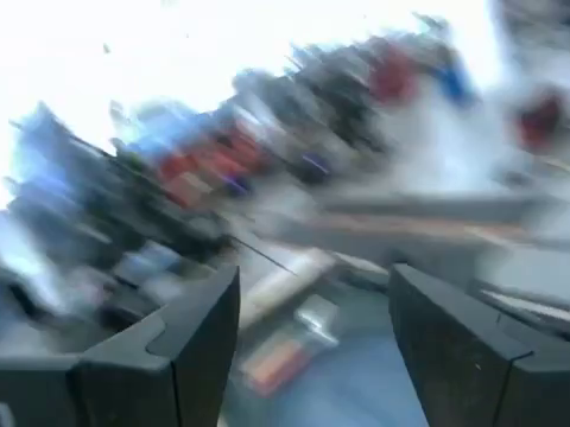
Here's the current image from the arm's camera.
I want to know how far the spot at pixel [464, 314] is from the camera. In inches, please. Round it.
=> I'd estimate 3 in.
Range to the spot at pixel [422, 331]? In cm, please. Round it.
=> I'd say 9 cm.
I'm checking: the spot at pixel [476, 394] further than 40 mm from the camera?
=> yes
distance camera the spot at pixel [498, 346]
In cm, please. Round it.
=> It's about 6 cm away.
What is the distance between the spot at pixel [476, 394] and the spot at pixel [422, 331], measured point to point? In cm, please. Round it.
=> roughly 2 cm
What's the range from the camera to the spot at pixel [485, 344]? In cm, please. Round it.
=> Roughly 7 cm.
